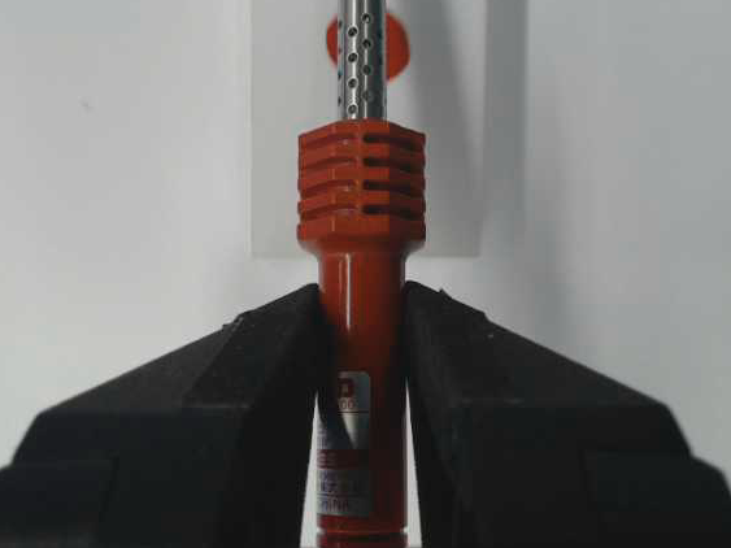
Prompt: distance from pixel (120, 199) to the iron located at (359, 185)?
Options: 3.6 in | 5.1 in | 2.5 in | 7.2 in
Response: 3.6 in

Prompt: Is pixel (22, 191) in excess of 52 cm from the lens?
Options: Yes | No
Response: No

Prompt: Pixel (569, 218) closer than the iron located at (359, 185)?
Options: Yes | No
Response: No

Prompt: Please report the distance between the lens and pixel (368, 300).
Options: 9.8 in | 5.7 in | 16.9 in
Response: 5.7 in

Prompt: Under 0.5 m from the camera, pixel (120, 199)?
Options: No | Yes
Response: Yes

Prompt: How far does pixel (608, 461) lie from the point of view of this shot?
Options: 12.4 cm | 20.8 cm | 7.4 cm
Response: 7.4 cm

